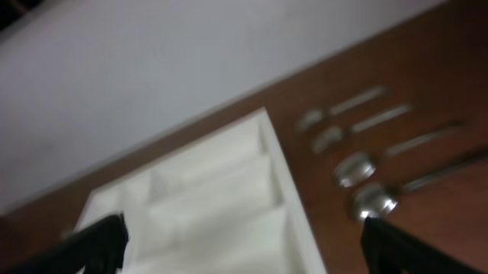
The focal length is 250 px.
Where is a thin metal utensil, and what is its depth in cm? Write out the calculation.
Position in the image: (316, 115)
Opposite edges: (296, 125), (381, 86)
Size in pixels = sqrt((381 - 296)^2 + (125 - 86)^2) = 94 px
Physical size ≈ 16.8 cm
Distance = focal length * physical size / size in pixels = 250 * 16.8 / 94 = 44.7 cm
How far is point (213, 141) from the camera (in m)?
0.508
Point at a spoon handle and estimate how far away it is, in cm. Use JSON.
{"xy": [432, 176], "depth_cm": 29.7}
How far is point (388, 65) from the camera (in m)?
0.483
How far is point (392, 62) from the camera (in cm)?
48.4
